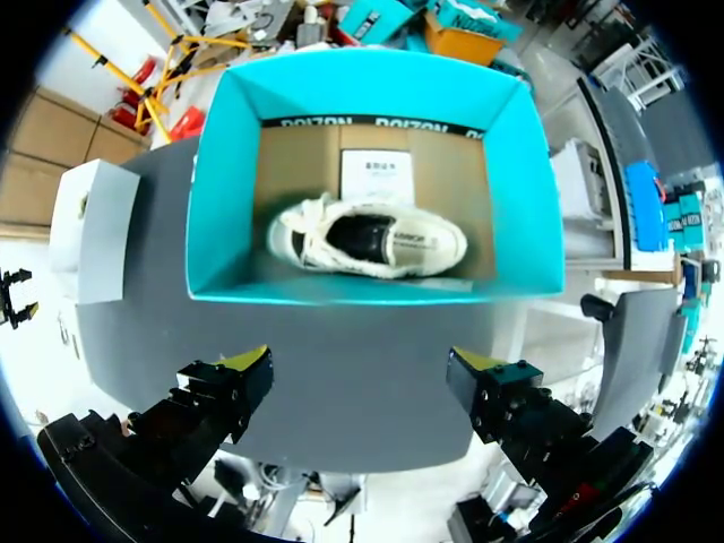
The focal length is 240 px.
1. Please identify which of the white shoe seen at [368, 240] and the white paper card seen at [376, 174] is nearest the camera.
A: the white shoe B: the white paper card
A
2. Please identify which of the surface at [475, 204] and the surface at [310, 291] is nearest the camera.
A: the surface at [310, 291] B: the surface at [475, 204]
A
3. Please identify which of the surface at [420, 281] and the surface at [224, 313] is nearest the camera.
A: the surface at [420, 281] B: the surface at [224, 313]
A
